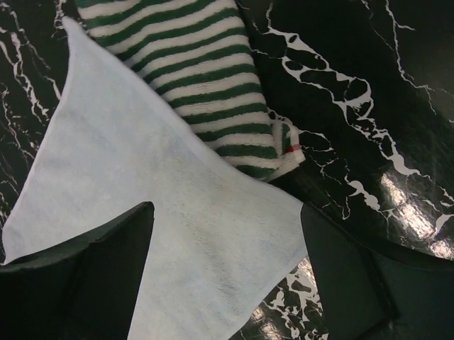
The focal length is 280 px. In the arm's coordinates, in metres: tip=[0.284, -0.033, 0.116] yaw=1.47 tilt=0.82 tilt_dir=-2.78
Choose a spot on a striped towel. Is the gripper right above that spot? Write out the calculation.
Striped towel: pixel (186, 46)
Where the gripper would land: (269, 183)
Offset right in the image ≈ -0.074 m
Offset up in the image ≈ 0.111 m
Image right, in the arm's axes = (cos(yaw), sin(yaw)) = (cos(1.47), sin(1.47)) = (0.101, 0.995)
Image up, in the arm's axes = (-sin(yaw), cos(yaw)) = (-0.995, 0.101)
Move = offset right * image right + offset up * image up = -0.074 * (0.101, 0.995) + 0.111 * (-0.995, 0.101) = (-0.118, -0.062) m
Target = tip + move = (0.284, -0.033) + (-0.118, -0.062) = (0.166, -0.095) m
Distance to move = sqrt((-0.118)^2 + (-0.062)^2) = 0.133 m
Lined up (within 0.02 m)? 0.133 >= 0.02, so no
